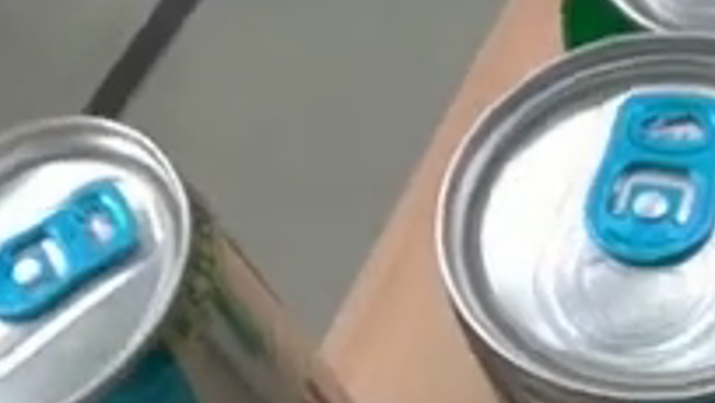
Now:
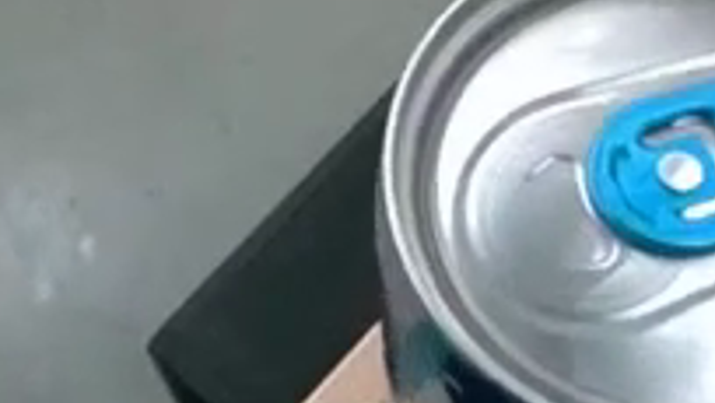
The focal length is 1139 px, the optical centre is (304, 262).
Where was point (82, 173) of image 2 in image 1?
out of view
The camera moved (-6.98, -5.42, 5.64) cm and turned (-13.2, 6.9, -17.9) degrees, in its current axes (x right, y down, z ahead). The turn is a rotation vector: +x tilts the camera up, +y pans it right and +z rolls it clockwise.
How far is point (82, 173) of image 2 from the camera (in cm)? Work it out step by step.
In image 1: out of view, so can't triangulate
Depth ≈ 134.4 cm
